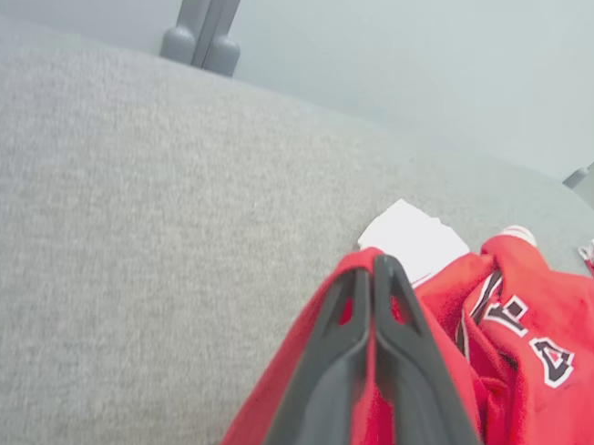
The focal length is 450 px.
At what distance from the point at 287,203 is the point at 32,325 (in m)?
0.151

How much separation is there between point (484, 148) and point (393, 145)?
0.648m

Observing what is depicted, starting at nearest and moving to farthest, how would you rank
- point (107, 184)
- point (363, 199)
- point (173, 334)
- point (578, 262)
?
point (173, 334) < point (107, 184) < point (363, 199) < point (578, 262)

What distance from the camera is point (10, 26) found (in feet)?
0.986

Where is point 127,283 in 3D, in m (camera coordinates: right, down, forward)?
(-0.074, 0.027, 0.207)

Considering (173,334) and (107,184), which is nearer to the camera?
(173,334)

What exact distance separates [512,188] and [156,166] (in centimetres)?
39.0

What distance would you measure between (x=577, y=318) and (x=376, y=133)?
24.9 centimetres

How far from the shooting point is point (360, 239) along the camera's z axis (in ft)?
0.929

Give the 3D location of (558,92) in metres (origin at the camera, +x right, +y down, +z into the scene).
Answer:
(0.541, -0.273, 0.865)

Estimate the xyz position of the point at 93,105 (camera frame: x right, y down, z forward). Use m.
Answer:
(-0.117, -0.068, 0.277)

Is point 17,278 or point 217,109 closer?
point 17,278

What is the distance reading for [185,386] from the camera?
0.187 meters

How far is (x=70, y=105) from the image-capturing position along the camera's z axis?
0.880ft

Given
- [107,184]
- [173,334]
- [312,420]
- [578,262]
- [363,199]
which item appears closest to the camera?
[312,420]

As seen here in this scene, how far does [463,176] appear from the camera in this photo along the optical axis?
437mm

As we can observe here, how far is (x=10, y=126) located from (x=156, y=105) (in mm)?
87

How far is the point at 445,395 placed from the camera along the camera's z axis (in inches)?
2.62

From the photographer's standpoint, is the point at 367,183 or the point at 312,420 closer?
the point at 312,420

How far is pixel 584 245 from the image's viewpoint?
46.3 cm

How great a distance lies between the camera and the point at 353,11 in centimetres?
67.1

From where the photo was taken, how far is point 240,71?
0.723 m

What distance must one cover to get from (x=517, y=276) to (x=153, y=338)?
0.198 metres
